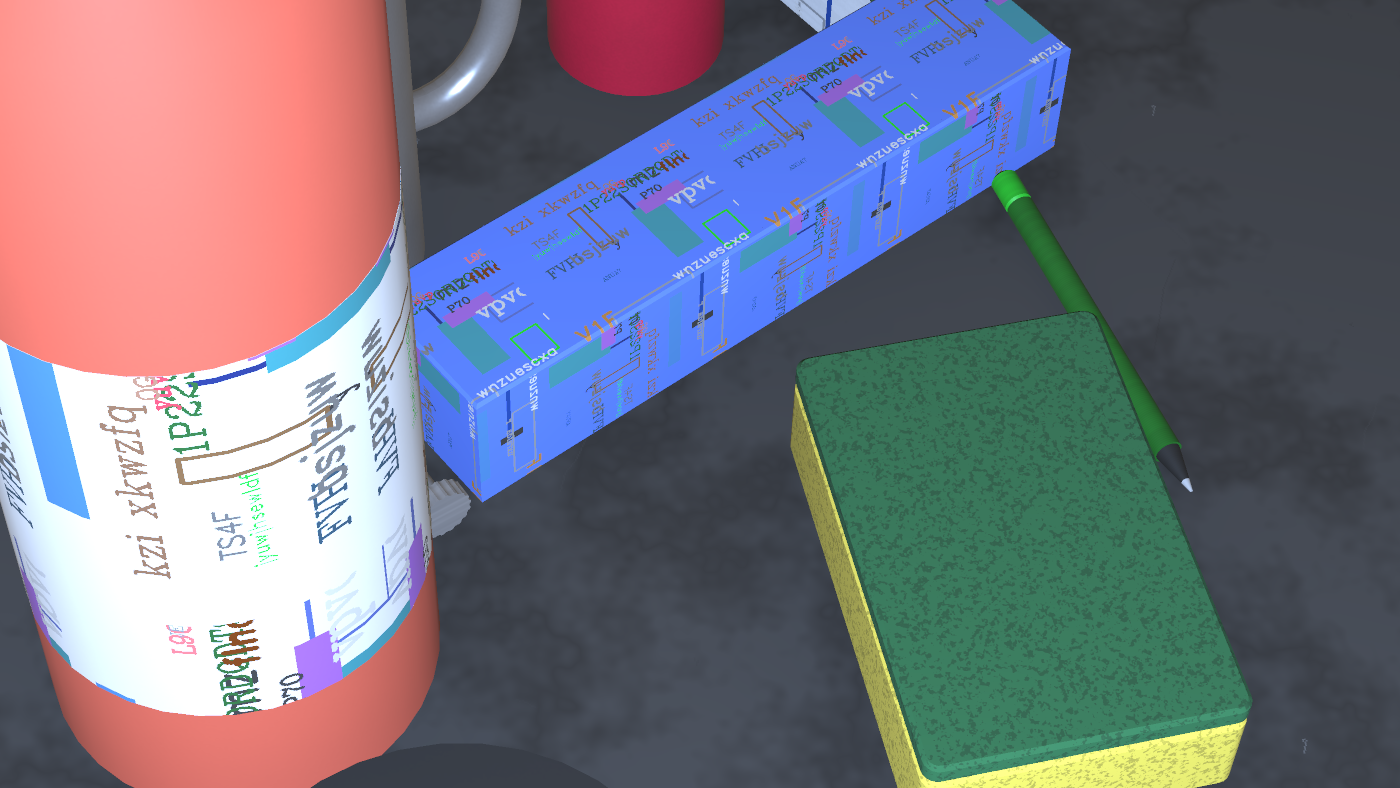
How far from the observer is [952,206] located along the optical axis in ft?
2.471

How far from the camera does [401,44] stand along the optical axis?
67.2 centimetres

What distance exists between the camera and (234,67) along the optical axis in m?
0.469

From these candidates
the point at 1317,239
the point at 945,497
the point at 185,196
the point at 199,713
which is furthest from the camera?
the point at 1317,239

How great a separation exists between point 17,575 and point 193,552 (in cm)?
13.1

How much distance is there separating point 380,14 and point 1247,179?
324 millimetres

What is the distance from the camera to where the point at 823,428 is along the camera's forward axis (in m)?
0.671

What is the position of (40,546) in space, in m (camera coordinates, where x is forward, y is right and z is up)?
(0.583, -0.131, -0.030)

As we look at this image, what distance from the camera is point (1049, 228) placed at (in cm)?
74.4

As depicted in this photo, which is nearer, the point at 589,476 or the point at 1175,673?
the point at 1175,673

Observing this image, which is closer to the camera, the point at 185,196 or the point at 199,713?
the point at 185,196

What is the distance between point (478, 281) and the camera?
68.8 centimetres

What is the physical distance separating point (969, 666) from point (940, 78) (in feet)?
0.553

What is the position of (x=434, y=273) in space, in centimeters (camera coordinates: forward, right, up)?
(68.9, -6.2, 2.8)

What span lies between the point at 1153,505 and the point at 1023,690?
0.059 meters

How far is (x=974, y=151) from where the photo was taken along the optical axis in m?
0.741

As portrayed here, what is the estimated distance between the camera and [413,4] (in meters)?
0.796
